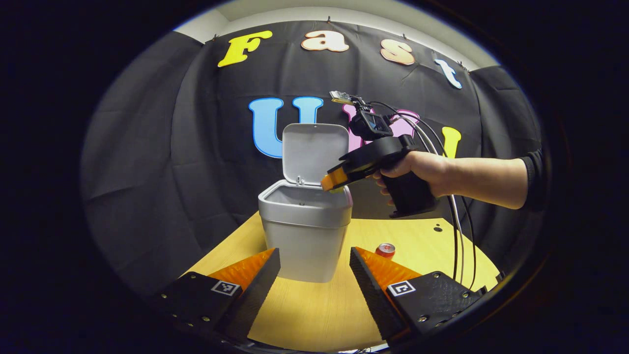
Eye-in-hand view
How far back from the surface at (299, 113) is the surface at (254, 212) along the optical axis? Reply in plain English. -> Seen from the camera, the surface at (254, 212) lies further off than the surface at (299, 113) by about 212 mm.
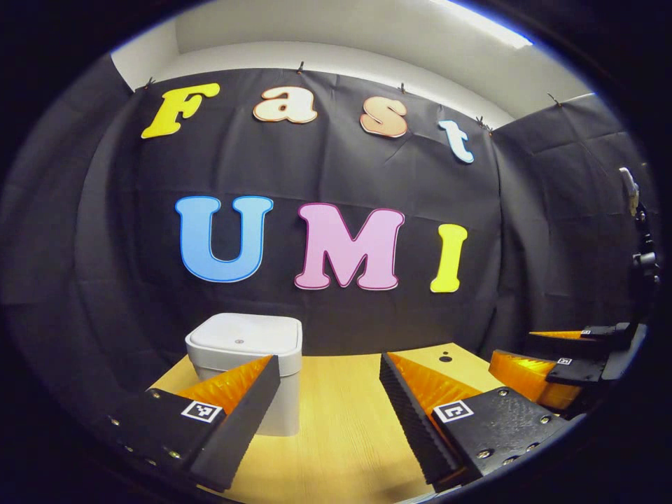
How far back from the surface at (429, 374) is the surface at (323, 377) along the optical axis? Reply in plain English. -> Seen from the camera, the surface at (323, 377) lies further off than the surface at (429, 374) by about 539 mm.
